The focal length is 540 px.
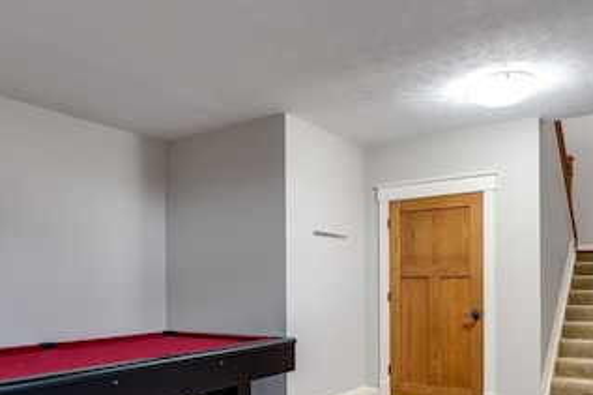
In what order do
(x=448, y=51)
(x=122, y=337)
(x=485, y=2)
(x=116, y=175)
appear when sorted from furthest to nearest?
(x=116, y=175) → (x=122, y=337) → (x=448, y=51) → (x=485, y=2)

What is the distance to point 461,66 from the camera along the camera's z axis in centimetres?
358

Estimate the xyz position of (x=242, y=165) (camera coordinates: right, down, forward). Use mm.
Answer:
(-472, -245, 4692)

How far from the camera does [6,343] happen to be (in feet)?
12.1

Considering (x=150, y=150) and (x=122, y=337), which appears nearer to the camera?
(x=122, y=337)

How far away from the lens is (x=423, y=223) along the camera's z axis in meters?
5.14

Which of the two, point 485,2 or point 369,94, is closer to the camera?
point 485,2

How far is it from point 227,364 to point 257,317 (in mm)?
1166

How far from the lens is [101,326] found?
4392 millimetres

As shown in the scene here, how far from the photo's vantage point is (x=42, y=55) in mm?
3290

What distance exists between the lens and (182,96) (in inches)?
159

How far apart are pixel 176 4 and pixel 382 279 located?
3.32 m

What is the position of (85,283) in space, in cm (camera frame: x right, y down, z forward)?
(-175, 72, 433)

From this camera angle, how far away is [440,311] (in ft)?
16.1

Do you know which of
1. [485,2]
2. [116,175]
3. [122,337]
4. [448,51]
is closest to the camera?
[485,2]

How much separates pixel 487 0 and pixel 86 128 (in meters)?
3.20

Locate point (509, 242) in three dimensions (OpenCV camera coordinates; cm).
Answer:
(178, 40, 466)

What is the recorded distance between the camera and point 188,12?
285 cm

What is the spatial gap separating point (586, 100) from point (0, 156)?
14.1 ft

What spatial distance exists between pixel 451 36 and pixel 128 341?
2944mm

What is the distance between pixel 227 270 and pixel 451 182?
2.14 meters

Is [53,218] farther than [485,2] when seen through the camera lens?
Yes

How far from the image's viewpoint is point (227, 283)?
15.1 feet
